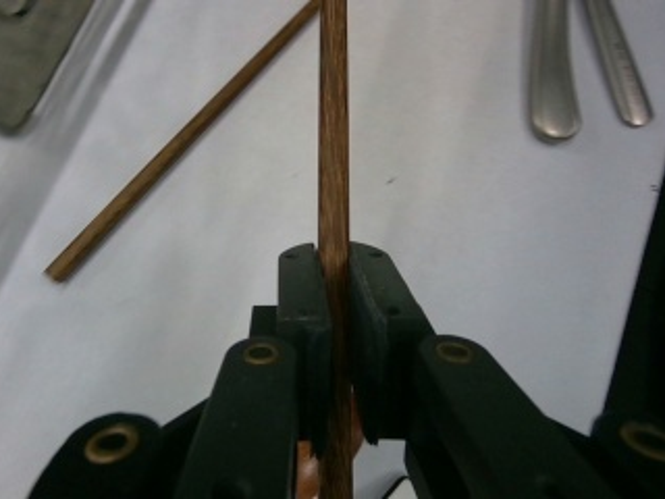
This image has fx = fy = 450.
<question>Along the viewing direction, how far away is the spot at pixel 485,67? A rough figure will do.</question>
<answer>The distance from the camera to the spot at pixel 485,67 is 8 inches.</answer>
<question>The spot at pixel 468,136 and the spot at pixel 167,202: distance? A rough figure will do.</question>
<answer>The distance separating the spot at pixel 468,136 and the spot at pixel 167,202 is roughly 5 inches.</answer>
<question>How far is the spot at pixel 104,84 to the spot at pixel 485,67? A rough figure will do.</question>
<answer>Straight-line distance, the spot at pixel 104,84 to the spot at pixel 485,67: 7 inches.</answer>
<question>How far apart are the spot at pixel 489,275 and the spot at pixel 262,352 in real space, point to point? A rough figure will do.</question>
<answer>The spot at pixel 489,275 and the spot at pixel 262,352 sit about 5 inches from each other.</answer>
<question>Between the spot at pixel 262,352 and the spot at pixel 104,84, which is at greater depth?</question>
<answer>In terms of distance to the camera, between the spot at pixel 262,352 and the spot at pixel 104,84 the larger belongs to the spot at pixel 104,84.</answer>
<question>Give the depth of the spot at pixel 420,194 relative to the camera. A rough figure will do.</question>
<answer>The spot at pixel 420,194 lies at roughly 8 inches from the camera.</answer>
